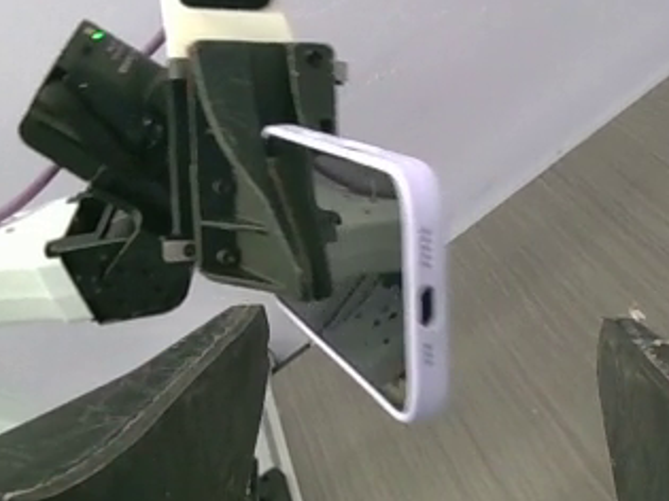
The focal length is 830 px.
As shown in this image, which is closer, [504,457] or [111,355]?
[504,457]

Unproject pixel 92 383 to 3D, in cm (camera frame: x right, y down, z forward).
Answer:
(-26.6, 14.7, 97.0)

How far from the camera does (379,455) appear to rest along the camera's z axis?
739 mm

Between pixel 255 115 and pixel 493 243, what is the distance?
1.773 ft

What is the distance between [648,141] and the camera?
810 mm

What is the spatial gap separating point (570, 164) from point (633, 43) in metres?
0.174

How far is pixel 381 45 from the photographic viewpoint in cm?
84.7

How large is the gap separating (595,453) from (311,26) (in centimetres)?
48.4

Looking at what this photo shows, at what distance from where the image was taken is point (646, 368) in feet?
0.362

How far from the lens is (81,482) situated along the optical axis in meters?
0.079

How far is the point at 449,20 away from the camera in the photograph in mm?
849

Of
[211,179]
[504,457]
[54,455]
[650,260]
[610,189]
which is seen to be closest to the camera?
[54,455]

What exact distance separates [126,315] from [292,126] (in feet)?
0.659

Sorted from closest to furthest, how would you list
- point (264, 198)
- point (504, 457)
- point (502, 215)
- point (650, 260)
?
point (264, 198) → point (504, 457) → point (650, 260) → point (502, 215)

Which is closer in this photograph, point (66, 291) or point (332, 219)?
point (332, 219)

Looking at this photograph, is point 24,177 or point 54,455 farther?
point 24,177

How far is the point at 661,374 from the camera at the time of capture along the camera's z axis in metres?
0.107

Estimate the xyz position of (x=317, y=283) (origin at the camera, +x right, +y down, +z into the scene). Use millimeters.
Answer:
(-5, 12, 299)

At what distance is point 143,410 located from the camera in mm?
100

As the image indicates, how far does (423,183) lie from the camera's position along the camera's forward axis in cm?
21.8

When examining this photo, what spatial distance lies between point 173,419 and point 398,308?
136mm

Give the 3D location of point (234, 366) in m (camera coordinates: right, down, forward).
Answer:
(-0.015, 0.018, 0.131)

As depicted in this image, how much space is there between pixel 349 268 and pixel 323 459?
0.536m
